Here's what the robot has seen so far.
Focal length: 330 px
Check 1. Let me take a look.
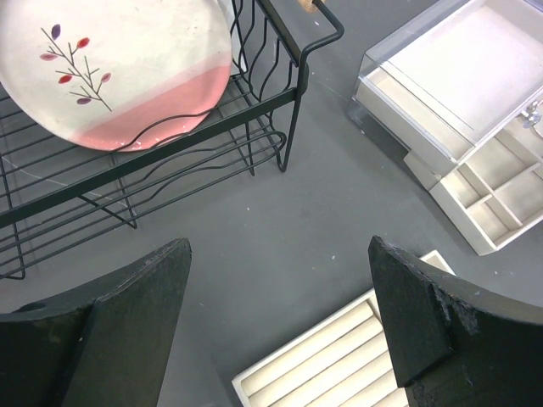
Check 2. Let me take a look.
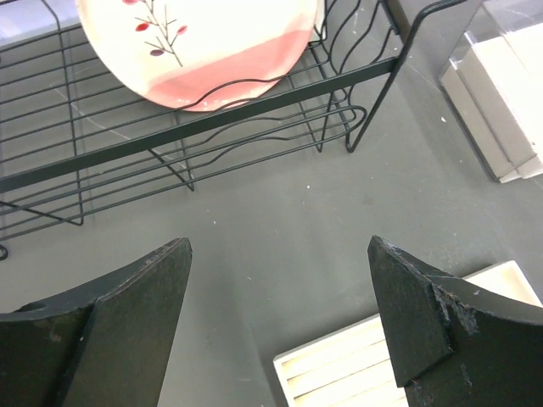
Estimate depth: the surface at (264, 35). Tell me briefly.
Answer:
Estimated at 13.0 in.
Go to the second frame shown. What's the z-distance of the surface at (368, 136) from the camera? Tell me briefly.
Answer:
Approximately 14.3 in.
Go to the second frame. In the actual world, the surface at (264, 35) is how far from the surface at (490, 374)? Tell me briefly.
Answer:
I get 13.4 in.
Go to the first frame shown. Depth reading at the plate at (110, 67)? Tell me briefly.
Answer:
Looks like 12.4 in.
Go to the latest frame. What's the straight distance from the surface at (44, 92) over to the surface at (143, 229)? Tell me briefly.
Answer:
approx 9.2 in
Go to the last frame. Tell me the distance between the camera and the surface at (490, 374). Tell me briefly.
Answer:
Estimated at 2.5 in.
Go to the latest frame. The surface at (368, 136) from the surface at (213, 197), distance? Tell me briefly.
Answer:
Approximately 7.1 in.
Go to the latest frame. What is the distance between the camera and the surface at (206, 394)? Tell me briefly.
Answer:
It's 11.7 in away.
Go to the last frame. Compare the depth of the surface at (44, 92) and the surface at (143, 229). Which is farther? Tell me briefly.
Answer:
The surface at (44, 92) is deeper.
